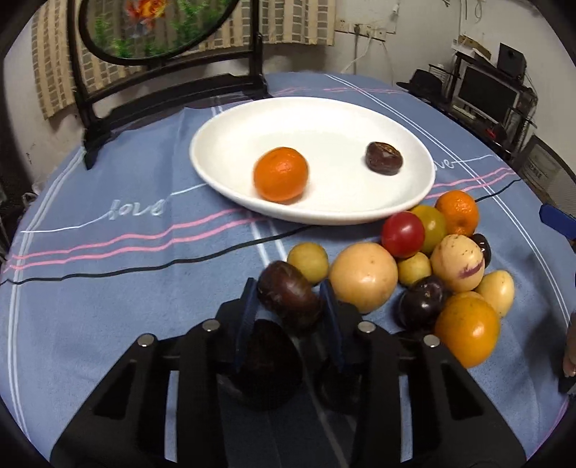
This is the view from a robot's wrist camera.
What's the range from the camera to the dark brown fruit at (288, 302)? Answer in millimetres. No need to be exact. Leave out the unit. 100
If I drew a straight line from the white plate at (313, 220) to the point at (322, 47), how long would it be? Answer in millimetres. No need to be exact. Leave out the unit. 1139
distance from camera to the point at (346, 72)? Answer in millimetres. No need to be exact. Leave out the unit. 942
